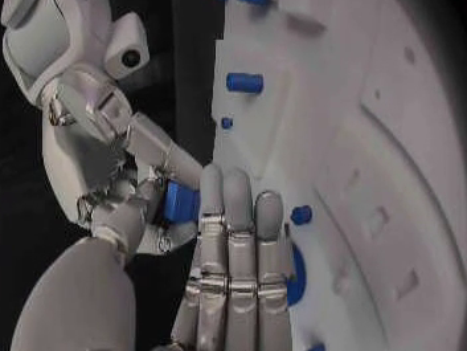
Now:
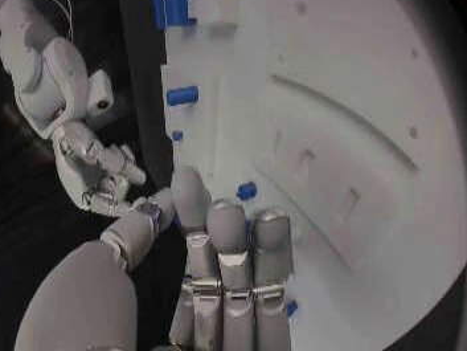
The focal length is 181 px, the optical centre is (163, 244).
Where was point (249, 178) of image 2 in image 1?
[306, 201]
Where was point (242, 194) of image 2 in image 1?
[296, 218]
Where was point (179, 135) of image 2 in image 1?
[228, 124]
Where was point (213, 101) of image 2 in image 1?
[280, 101]
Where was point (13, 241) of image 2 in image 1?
[34, 191]
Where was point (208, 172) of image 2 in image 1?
[257, 175]
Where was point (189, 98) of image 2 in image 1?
[251, 87]
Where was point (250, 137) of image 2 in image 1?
[318, 159]
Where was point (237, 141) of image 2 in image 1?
[300, 155]
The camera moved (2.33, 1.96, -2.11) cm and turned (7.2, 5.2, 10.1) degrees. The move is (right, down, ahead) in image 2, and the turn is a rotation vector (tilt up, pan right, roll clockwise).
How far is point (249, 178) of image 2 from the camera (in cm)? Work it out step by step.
In image 1: (306, 201)
Lens distortion: too large to triangulate
Depth by eye ~ 17.1 cm
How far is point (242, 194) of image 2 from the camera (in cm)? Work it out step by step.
In image 1: (296, 218)
Lens distortion: too large to triangulate
Depth by eye ~ 16.7 cm
